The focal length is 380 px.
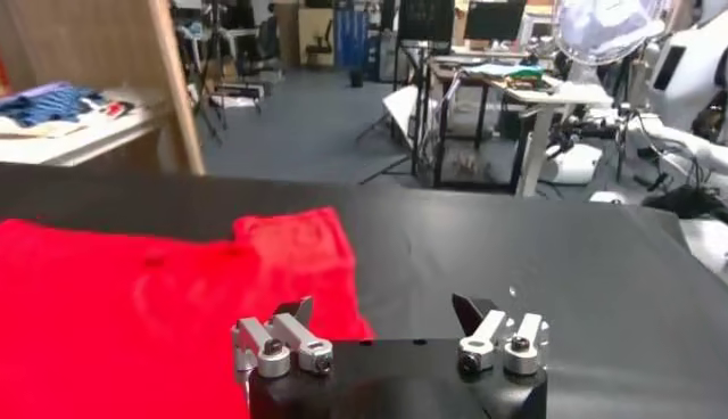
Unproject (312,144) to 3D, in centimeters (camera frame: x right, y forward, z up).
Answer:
(-49.0, 336.3, 64.5)

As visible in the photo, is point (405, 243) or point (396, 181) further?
point (396, 181)

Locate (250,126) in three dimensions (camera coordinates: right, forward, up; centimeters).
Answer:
(-117.2, 377.9, 89.9)

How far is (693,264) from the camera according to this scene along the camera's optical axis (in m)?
0.465

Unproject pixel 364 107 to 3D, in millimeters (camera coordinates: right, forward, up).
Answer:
(-28, 4568, 1320)

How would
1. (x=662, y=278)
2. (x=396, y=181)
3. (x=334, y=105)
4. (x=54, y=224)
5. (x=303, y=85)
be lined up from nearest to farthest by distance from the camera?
(x=662, y=278)
(x=54, y=224)
(x=396, y=181)
(x=334, y=105)
(x=303, y=85)

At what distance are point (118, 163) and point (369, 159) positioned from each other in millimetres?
2008

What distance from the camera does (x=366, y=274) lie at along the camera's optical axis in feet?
1.454

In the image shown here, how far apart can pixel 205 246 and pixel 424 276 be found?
0.904ft

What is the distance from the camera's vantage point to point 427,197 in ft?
2.040

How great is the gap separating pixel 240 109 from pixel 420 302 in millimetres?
4427

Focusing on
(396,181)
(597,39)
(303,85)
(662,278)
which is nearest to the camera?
(662,278)

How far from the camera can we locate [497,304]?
1.323 ft

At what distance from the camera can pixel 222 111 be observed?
4.030 meters

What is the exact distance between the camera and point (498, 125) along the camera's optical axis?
12.171ft

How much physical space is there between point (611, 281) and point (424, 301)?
22.7 cm

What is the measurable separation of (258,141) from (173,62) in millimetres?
2435

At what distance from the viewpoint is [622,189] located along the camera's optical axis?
8.357 ft

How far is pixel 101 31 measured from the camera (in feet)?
4.324

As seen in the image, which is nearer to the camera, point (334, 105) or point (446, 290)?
point (446, 290)

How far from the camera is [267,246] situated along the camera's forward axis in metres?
0.473

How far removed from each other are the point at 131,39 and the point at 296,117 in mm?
2805

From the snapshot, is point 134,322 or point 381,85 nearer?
point 134,322
